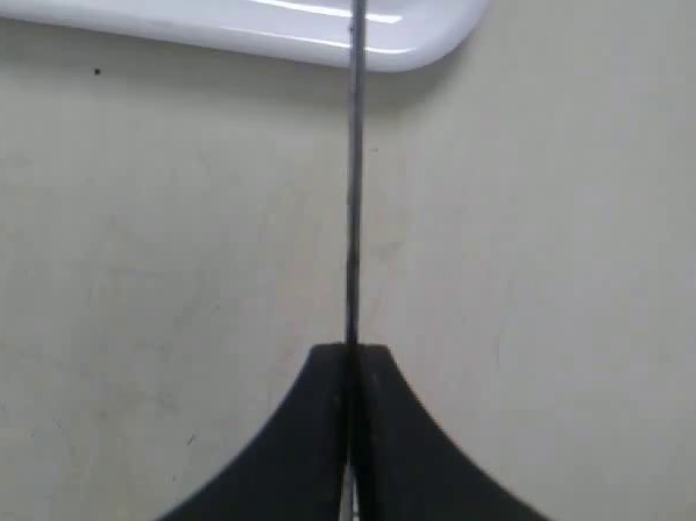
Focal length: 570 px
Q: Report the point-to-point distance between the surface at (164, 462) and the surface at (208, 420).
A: about 0.9 inches
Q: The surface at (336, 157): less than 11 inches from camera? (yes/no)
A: yes
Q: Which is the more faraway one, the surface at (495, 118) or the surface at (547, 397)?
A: the surface at (547, 397)
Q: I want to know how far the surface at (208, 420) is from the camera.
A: about 8.4 inches
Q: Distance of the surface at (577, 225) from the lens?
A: about 8.2 inches
